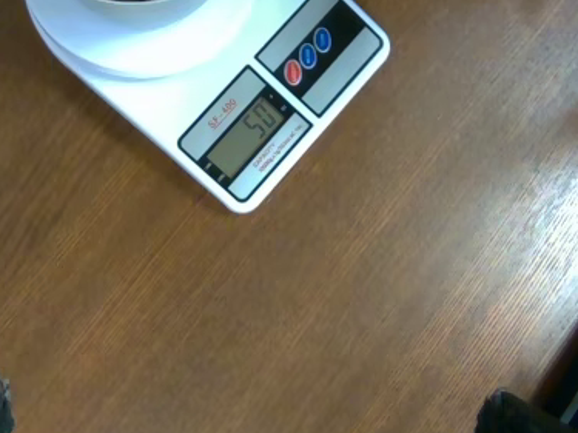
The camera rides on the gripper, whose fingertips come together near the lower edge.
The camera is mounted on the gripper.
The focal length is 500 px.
end effector to the scale at x=231, y=82 axial	10 in
lateral and vertical end effector move to the scale at x=231, y=82	left 0 in / up 1 in
the bowl at x=156, y=13 lateral offset from jaws	left 2 in
